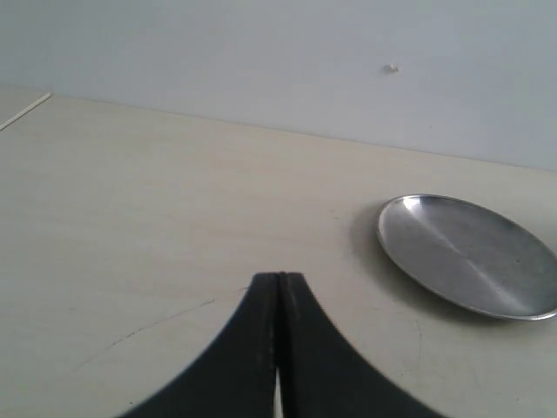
Prompt: In this picture, how far from the camera is the point at (395, 163) in inches? A rough figure will do.
Response: 26

Prompt: In this picture, how far from the camera is the point at (529, 266) in inches? A rough figure will do.
Response: 19

Prompt: In this picture, how far from the camera is the point at (413, 301) in inches? A rough figure will do.
Response: 16

